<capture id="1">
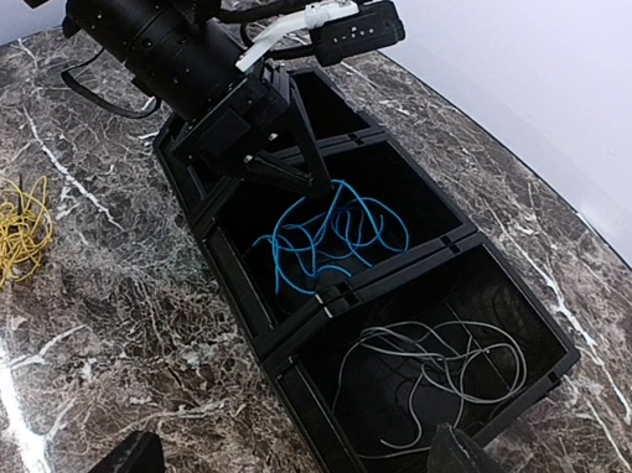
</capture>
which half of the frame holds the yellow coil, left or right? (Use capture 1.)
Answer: left
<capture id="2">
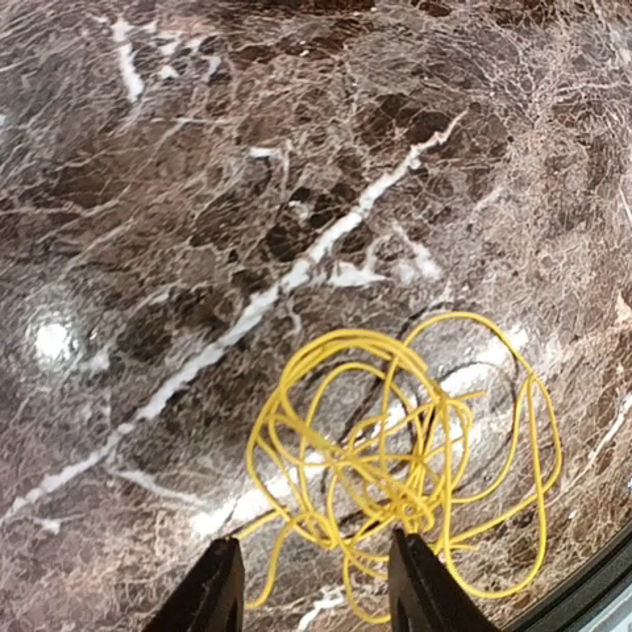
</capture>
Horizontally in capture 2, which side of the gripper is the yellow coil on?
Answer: right
